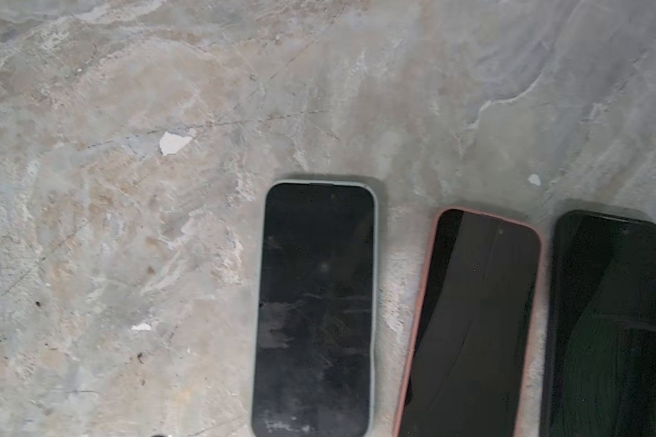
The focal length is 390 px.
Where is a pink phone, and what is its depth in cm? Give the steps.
Location: (468, 343)
Edges: (412, 333), (524, 353)
Size in pixels = sqrt((524 - 412)^2 + (353 - 333)^2) = 114 px
Actual size ≈ 7.0 cm
Distance = focal length * actual size / size in pixels = 390 * 7.0 / 114 = 23.9 cm
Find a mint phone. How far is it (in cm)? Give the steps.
Location: (314, 314)
Edges: (257, 309), (374, 314)
Size in pixels = sqrt((374 - 257)^2 + (314 - 309)^2) = 117 px
Actual size ≈ 7.2 cm
Distance = focal length * actual size / size in pixels = 390 * 7.2 / 117 = 24.0 cm
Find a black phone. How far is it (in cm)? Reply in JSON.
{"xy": [604, 340], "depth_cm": 24.7}
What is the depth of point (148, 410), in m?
0.23
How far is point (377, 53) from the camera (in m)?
0.28
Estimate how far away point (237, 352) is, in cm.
24.4
